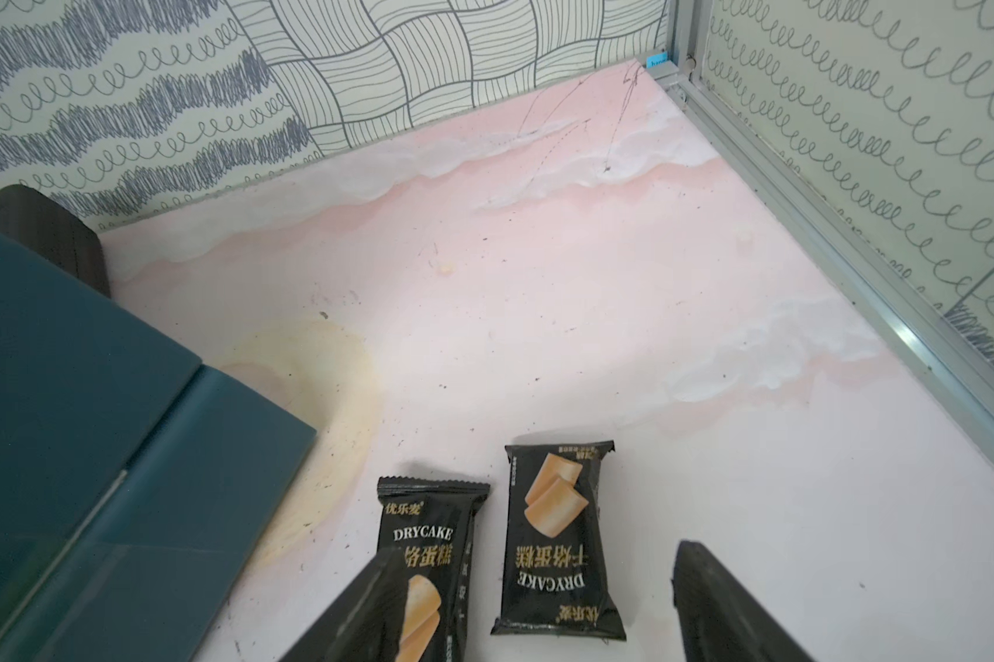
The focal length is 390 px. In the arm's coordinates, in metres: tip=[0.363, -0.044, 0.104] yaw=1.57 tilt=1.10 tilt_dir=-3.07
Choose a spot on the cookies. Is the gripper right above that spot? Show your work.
Cookies: pixel (554, 541)
Going straight down, the gripper lands at: (565, 600)
Error right in the picture ≈ -0.004 m
Error up in the picture ≈ 0.020 m
Picture right, in the arm's axes = (cos(yaw), sin(yaw)) = (cos(1.57), sin(1.57)) = (0.001, 1.000)
Picture up, in the arm's axes = (-sin(yaw), cos(yaw)) = (-1.000, 0.001)
Move = error right × picture right + error up × picture up = -0.004 × (0.001, 1.000) + 0.020 × (-1.000, 0.001) = (-0.020, -0.004) m
Goal = tip + move = (0.363, -0.044) + (-0.020, -0.004) = (0.343, -0.048) m
Distance to move = √((-0.020)² + (-0.004)²) = 0.02040 m
Lined up (within 0.02 m)? 0.02040 ≥ 0.02, so no
